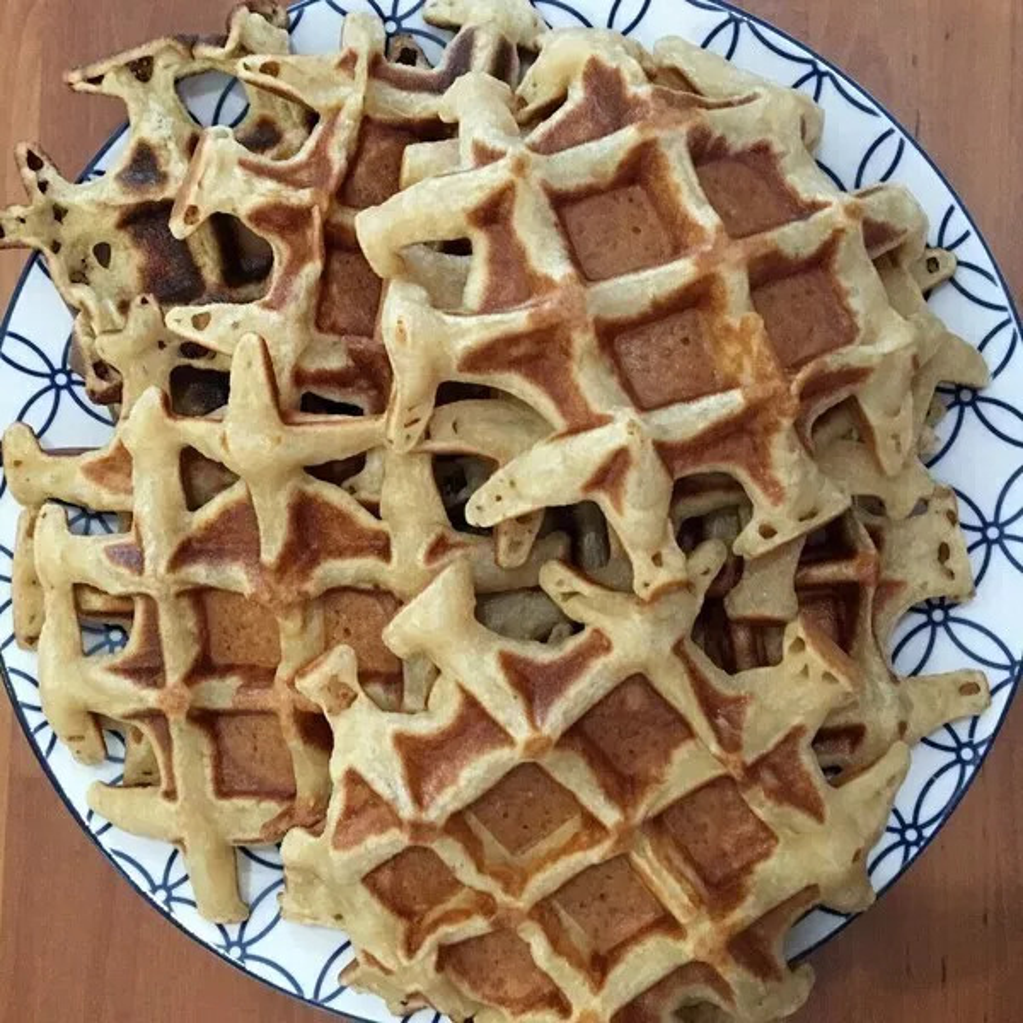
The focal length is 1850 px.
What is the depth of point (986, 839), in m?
0.579
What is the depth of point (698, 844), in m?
0.480
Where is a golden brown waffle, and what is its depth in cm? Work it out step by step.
Location: (648, 294)
Edge pixels: (444, 150), (899, 462)
Apparent size = sqrt((899 - 444)^2 + (462 - 150)^2) = 552 px
Real size: about 13.5 cm
Depth = focal length * real size / apparent size = 1850 * 13.5 / 552 = 45.2 cm
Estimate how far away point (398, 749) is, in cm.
46.2
